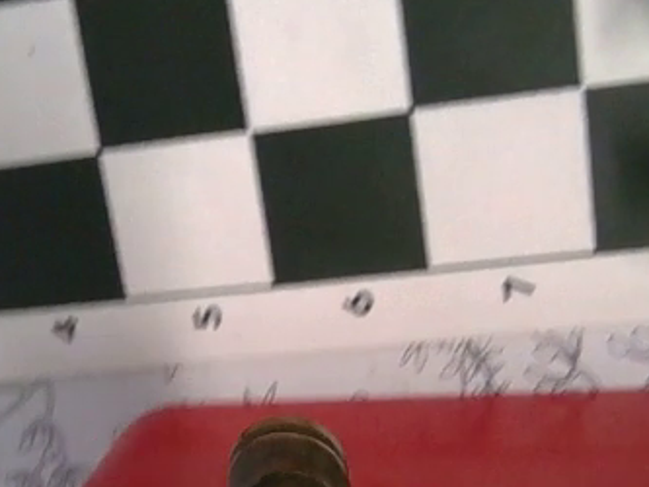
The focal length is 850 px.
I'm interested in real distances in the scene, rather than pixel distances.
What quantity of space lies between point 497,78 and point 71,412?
0.135m

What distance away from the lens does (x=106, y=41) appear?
0.194 meters

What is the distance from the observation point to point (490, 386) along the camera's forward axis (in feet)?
0.674

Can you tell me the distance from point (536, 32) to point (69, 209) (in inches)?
4.57

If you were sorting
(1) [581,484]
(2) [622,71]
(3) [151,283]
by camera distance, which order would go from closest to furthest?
(1) [581,484], (2) [622,71], (3) [151,283]

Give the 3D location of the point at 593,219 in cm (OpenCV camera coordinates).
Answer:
(6.0, -0.5, 19.3)

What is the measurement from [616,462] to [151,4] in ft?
0.457

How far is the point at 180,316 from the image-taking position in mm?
207

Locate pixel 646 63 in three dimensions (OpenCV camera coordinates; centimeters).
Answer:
(6.8, -3.8, 18.5)

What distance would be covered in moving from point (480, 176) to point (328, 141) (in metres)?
0.035

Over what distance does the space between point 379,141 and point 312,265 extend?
1.31 inches

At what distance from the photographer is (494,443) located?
0.182 metres

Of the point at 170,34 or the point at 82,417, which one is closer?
the point at 170,34

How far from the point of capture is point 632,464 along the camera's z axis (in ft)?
0.551

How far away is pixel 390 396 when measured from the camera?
208mm

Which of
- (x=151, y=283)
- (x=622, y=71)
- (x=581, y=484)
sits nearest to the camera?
(x=581, y=484)

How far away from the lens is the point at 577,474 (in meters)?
0.166

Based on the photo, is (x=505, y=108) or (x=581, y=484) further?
(x=505, y=108)

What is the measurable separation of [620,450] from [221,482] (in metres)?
0.081

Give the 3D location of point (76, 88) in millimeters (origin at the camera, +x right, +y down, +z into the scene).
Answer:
(-59, -37, 197)

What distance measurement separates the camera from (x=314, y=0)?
0.188 m

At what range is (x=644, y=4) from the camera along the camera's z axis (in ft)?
0.597
